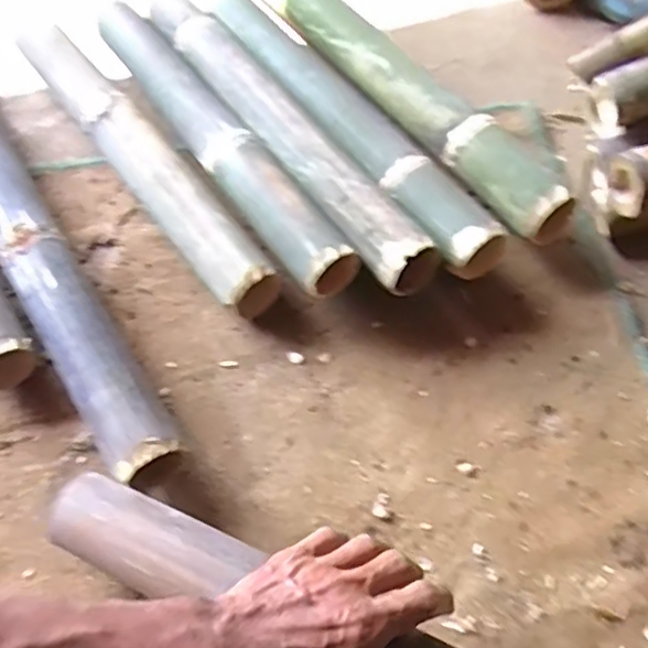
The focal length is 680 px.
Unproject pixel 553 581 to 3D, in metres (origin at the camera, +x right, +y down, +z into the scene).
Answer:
(0.188, 0.211, 0.560)

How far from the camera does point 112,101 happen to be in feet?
2.479

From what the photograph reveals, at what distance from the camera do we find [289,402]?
64.7 cm

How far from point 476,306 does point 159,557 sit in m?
0.383

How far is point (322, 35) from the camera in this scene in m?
0.836

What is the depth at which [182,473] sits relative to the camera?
60.9 cm

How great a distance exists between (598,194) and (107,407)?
542mm

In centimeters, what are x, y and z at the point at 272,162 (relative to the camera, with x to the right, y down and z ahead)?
(-5.3, -16.7, 70.0)

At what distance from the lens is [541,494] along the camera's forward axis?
0.598 metres

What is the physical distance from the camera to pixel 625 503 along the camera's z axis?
1.938 ft

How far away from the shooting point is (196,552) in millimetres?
508

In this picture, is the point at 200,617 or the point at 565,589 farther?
the point at 565,589

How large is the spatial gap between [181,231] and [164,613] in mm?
396

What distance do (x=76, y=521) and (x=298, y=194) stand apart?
36.4 cm

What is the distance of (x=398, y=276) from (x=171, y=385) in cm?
24.3

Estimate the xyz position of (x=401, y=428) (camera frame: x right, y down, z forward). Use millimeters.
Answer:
(72, 97, 632)

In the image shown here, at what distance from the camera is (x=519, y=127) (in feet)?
2.643

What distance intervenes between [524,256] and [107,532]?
48.0 cm

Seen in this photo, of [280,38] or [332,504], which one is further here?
[280,38]

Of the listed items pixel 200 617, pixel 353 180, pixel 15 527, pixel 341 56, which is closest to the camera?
pixel 200 617

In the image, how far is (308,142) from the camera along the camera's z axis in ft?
2.310

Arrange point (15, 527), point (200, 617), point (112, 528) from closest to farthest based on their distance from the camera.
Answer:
point (200, 617) < point (112, 528) < point (15, 527)

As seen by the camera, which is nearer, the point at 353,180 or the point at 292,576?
the point at 292,576
